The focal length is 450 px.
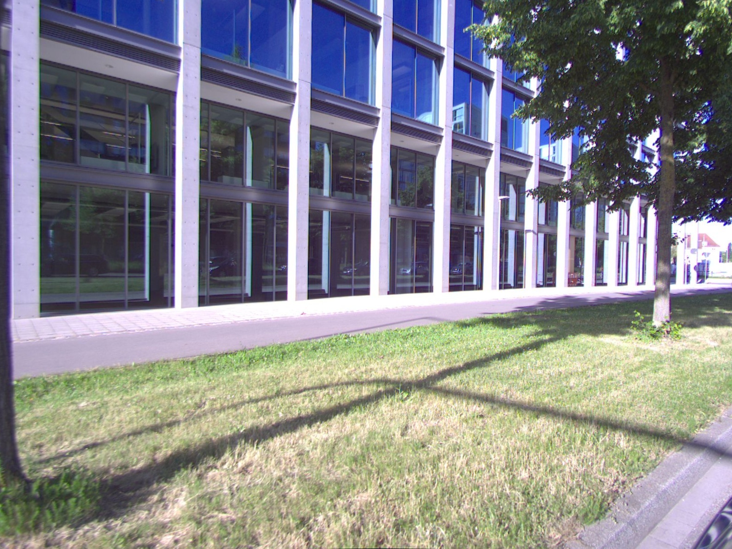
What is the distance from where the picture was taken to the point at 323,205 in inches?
724

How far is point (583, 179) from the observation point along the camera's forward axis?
10.7m

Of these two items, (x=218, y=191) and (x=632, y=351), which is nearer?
(x=632, y=351)

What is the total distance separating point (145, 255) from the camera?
14.6m

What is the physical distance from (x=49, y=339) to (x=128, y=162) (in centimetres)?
745

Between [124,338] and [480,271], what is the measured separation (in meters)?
22.3

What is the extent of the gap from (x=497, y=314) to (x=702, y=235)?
145ft

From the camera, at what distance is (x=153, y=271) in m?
16.2

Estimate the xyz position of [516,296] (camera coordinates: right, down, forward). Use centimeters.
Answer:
(629, 86, 1870)

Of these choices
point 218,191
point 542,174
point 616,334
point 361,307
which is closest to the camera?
point 616,334

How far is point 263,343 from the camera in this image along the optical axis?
860 centimetres

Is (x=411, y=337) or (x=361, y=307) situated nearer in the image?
(x=411, y=337)

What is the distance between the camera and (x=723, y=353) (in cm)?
677

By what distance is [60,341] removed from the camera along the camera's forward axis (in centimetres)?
846

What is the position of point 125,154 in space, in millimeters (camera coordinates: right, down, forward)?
(-7285, -3497, 14038)

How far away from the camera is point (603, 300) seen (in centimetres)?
1772

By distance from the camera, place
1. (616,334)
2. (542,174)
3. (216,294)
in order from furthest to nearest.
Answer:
(542,174), (216,294), (616,334)

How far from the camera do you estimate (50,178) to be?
511 inches

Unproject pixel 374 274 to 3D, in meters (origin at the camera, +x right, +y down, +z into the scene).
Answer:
(0.37, -0.01, 18.21)

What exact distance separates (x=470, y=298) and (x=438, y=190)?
585cm

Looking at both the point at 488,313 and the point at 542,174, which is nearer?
the point at 488,313

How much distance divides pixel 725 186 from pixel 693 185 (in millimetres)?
2814

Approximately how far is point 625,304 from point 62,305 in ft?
61.0
